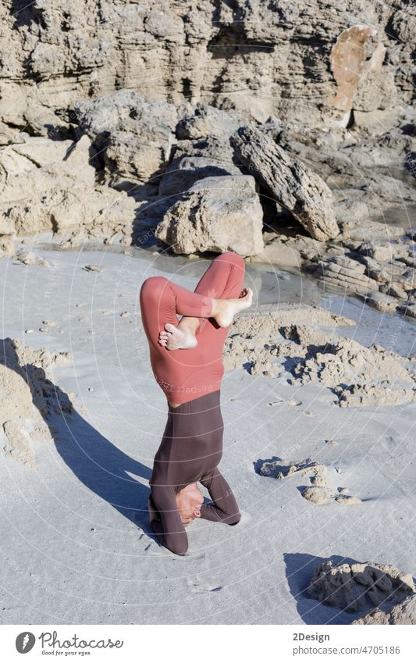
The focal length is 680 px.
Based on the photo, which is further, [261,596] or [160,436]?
[160,436]

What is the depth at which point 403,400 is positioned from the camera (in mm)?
5445

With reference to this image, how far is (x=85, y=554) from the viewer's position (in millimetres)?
3486

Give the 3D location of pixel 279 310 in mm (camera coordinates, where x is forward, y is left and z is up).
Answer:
(7246, -760, 225)

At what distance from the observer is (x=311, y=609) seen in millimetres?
3184

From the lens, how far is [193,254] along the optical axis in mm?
8844

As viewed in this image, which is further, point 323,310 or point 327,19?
point 327,19

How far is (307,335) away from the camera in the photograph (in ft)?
20.5

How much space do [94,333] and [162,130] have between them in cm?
555

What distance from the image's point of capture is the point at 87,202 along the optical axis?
948 cm

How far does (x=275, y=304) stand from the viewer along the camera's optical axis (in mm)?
7543

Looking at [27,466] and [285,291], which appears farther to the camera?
[285,291]

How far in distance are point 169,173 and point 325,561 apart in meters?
7.76

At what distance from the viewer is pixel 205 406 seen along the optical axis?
142 inches

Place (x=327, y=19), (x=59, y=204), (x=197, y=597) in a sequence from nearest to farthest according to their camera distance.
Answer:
(x=197, y=597) → (x=59, y=204) → (x=327, y=19)

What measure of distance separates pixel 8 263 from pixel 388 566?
5864 millimetres

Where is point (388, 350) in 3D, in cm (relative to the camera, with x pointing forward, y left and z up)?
(660, -176, -18)

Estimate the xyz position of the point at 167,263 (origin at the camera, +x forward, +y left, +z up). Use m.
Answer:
(8.64, 0.52, 0.87)

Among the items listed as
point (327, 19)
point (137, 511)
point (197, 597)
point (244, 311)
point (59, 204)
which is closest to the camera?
point (197, 597)

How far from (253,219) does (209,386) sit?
17.0 feet

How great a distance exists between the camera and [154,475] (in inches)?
144

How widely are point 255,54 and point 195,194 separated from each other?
287 inches

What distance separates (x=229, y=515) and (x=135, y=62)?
460 inches
